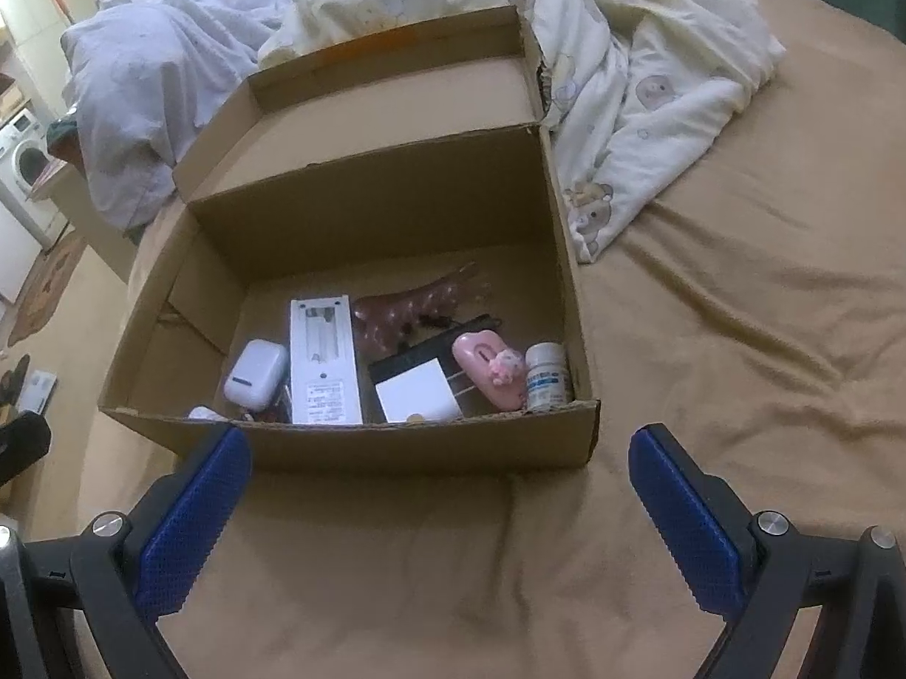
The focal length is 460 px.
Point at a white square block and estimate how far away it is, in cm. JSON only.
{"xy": [411, 398], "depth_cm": 25.5}
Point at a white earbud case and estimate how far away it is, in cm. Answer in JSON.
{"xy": [257, 369], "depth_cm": 30.5}
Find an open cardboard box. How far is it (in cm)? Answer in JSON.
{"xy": [372, 451], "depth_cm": 20.4}
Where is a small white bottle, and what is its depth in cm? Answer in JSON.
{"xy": [547, 373], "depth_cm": 24.6}
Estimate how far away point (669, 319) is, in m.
0.27
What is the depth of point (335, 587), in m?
0.21
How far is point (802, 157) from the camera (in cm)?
30.9
